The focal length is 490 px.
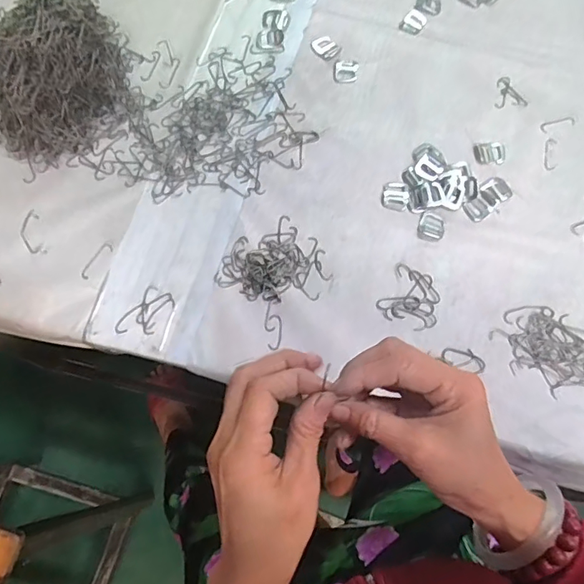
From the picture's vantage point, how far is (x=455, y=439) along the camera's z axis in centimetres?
27.2

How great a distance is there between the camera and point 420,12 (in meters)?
0.610

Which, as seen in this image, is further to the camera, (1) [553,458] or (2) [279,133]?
(2) [279,133]

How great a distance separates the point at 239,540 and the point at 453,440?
0.421ft

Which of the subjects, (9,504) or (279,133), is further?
(9,504)

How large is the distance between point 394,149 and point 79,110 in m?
0.332

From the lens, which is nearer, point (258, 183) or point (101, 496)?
point (258, 183)

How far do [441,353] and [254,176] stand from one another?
26.2 centimetres

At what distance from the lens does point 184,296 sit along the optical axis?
18.53 inches

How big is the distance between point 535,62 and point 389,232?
0.307 meters

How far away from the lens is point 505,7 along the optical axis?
24.39 inches

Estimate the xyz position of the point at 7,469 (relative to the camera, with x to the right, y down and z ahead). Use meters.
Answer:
(-0.601, 0.375, 1.027)

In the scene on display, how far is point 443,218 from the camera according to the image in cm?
51.0

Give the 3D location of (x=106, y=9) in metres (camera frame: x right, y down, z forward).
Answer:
(-0.223, -0.340, 0.584)

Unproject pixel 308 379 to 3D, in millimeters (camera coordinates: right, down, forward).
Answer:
(9, 49, 271)

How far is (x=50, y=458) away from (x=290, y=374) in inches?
44.81

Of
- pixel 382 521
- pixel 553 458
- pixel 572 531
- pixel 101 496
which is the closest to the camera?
pixel 572 531

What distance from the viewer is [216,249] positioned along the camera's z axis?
0.489 metres

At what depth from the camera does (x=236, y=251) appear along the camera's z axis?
0.487m

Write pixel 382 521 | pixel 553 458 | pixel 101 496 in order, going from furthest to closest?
pixel 101 496
pixel 382 521
pixel 553 458

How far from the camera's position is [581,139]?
0.549 m

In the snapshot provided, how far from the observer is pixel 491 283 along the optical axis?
0.486 meters

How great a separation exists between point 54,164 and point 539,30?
59.8 cm
